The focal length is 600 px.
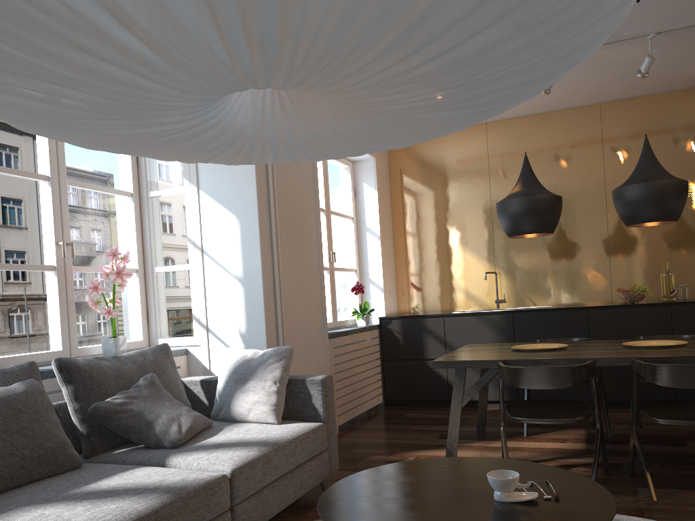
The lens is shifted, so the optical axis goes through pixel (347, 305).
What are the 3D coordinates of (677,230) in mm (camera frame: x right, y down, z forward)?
(3015, -683, 5491)

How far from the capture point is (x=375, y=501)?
177 cm

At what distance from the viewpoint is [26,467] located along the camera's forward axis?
2.29 m

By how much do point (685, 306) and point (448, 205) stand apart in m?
2.44

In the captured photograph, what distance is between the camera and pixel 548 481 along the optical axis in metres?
1.81

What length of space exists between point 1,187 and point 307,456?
168 feet

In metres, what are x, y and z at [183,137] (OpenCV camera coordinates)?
(-0.36, -0.37, 1.32)

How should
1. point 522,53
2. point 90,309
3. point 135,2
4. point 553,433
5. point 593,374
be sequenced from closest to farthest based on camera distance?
point 135,2 → point 522,53 → point 593,374 → point 553,433 → point 90,309

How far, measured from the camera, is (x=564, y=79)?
4974 mm

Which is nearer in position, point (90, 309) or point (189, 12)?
point (189, 12)

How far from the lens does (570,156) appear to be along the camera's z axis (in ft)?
19.1

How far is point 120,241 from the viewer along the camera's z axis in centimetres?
2322

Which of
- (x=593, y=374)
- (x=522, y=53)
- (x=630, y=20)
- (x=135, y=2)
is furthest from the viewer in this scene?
(x=630, y=20)

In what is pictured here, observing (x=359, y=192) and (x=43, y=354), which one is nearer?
(x=43, y=354)

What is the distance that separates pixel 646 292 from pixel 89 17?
5232mm

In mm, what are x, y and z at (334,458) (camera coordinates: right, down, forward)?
(-71, 868, 3396)

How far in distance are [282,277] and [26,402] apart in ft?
6.37

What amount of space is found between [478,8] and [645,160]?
3.15 meters

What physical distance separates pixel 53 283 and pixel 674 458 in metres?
16.0

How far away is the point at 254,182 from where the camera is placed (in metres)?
3.89

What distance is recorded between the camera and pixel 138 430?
9.18ft

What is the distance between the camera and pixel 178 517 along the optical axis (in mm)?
2116
